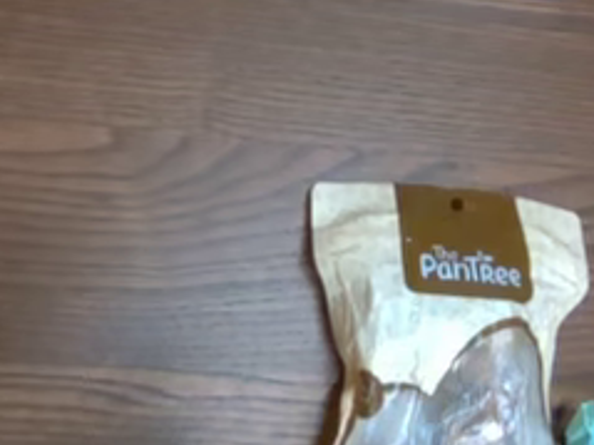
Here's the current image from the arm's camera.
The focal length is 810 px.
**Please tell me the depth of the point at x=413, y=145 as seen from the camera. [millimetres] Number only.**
449

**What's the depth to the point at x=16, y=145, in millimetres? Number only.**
405

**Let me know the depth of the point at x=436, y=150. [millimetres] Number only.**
452

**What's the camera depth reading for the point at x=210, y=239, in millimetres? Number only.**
417

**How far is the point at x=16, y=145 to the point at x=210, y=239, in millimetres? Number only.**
109

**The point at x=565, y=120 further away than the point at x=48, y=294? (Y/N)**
Y

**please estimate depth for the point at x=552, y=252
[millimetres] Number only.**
435

